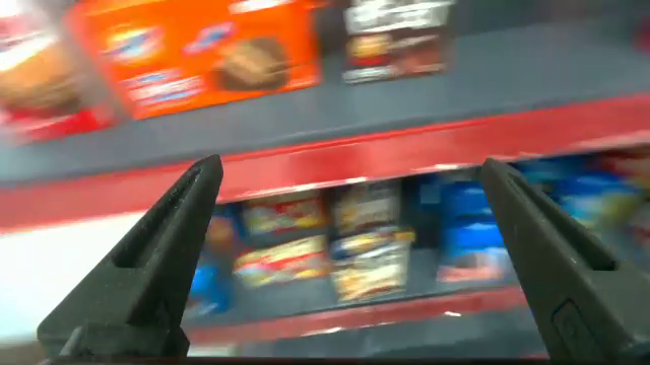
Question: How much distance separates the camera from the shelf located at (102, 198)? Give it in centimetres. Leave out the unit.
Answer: 30.9

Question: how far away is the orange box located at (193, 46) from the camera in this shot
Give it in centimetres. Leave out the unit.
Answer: 28.0

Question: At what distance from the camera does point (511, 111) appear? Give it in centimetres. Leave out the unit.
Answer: 27.8

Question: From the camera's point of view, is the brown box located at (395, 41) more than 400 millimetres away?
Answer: no

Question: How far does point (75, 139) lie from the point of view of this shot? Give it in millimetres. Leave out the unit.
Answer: 328

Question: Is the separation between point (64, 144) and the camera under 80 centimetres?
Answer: yes

